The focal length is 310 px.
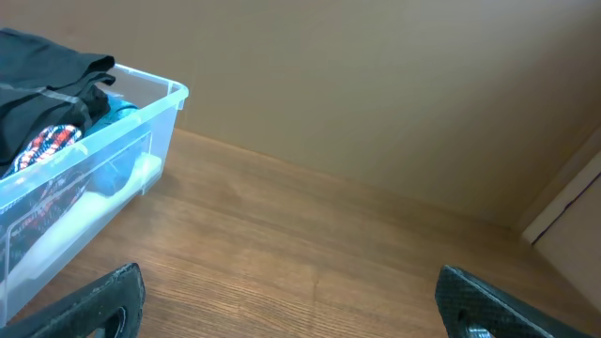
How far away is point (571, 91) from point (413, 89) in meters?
0.288

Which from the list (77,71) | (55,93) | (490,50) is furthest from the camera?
(490,50)

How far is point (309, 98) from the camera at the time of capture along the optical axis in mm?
584

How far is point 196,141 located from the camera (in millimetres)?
592

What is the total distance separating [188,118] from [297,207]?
11.80 inches

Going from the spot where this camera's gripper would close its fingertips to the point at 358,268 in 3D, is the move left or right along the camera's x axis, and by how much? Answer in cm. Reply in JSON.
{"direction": "right", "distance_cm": 8.1}

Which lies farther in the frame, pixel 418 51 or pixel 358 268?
pixel 418 51

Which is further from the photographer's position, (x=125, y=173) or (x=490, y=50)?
(x=490, y=50)

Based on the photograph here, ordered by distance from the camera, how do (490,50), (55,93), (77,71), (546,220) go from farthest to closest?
(546,220)
(490,50)
(77,71)
(55,93)

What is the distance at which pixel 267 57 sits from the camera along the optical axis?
555mm

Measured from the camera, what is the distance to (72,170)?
236 mm

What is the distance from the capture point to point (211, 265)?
0.333m

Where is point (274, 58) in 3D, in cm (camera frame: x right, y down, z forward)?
(-4.2, -19.9, 55.5)

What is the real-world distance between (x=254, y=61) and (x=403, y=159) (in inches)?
13.89

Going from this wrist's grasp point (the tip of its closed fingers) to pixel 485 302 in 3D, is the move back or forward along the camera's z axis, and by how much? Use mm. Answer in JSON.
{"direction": "back", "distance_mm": 22}

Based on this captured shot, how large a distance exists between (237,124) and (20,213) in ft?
1.443

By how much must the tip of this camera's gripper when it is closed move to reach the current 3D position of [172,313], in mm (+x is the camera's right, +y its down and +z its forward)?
(-112, 95, 175)

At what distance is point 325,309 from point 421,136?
16.28 inches

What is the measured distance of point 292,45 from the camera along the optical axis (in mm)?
544

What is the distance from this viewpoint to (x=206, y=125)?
61.9 cm

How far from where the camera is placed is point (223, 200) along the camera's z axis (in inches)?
17.60

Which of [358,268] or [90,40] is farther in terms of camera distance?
[90,40]

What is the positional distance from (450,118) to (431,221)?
0.203m

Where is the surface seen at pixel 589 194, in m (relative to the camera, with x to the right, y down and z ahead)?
(0.576, 0.053, 0.596)

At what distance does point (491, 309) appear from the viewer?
71mm

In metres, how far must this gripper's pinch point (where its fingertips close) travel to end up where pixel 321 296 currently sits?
0.272

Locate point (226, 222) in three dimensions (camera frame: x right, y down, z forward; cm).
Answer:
(-9.4, 7.2, 40.5)
